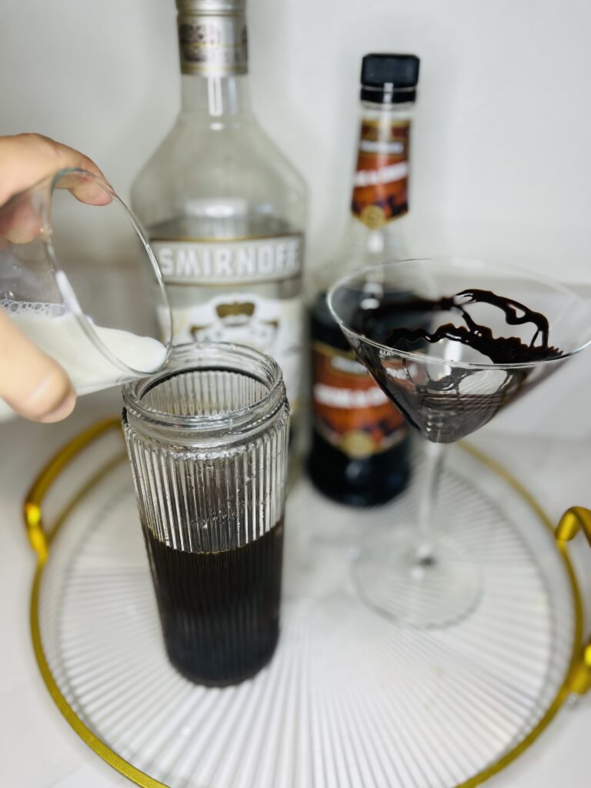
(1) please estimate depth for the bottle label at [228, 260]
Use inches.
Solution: 22.3 inches
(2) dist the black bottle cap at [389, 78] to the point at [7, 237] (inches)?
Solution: 9.3 inches
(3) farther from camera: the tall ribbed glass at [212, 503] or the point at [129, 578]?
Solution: the point at [129, 578]
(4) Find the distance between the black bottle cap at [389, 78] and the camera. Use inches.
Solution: 20.6 inches
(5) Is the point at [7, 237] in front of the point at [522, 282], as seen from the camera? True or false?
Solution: true
